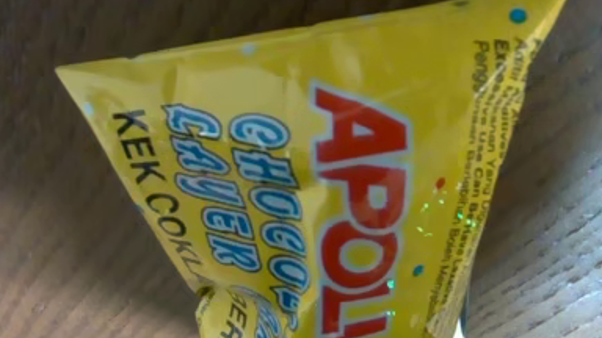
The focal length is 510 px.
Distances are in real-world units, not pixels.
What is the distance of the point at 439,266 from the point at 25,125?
6.7 cm

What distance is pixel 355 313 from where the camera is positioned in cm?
5.9

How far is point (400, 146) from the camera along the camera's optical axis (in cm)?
5.1

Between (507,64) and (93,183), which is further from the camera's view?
(93,183)

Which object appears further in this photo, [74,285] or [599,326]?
[74,285]

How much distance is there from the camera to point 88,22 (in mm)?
73

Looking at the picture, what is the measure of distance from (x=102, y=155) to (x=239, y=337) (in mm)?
38

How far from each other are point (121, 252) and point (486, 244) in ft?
0.208

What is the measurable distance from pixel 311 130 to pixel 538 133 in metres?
0.035

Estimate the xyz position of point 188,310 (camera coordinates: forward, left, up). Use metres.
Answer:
(0.098, 0.021, -0.027)

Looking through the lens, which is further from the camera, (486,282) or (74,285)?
(74,285)

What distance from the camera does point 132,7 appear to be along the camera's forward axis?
71 millimetres

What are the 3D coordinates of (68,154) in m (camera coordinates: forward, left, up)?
(0.085, 0.037, 0.002)

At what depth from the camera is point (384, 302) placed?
60 mm

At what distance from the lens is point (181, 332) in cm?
10.1

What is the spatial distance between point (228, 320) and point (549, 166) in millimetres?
48

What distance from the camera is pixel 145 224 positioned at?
0.292ft

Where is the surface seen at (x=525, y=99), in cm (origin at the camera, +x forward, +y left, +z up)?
(6.5, -2.9, 0.9)

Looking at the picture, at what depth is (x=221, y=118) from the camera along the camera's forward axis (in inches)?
2.03

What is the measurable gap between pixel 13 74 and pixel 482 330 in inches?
3.38

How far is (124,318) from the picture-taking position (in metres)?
0.102

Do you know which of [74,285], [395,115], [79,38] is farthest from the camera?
[74,285]

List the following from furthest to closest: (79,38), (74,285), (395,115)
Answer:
(74,285) > (79,38) > (395,115)
